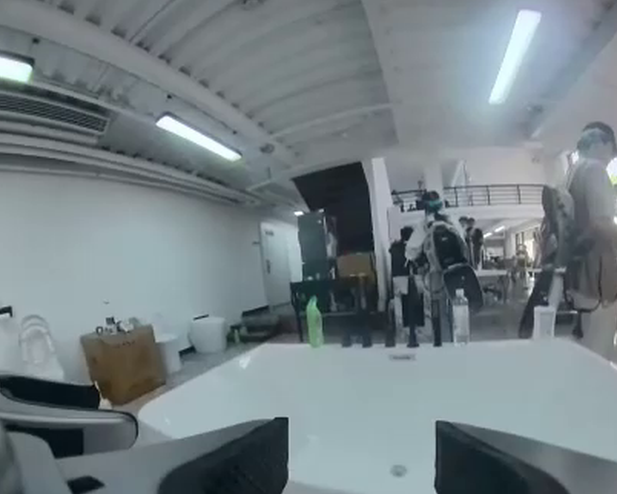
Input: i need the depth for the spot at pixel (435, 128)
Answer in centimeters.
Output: 287.7 centimeters.
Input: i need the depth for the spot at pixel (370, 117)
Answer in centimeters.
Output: 284.9 centimeters.
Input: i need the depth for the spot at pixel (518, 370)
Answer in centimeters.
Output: 47.6 centimeters.
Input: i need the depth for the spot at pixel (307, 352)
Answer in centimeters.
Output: 97.8 centimeters.
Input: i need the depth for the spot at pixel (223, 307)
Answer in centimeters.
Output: 395.1 centimeters.
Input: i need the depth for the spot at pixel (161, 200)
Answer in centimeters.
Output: 331.2 centimeters.
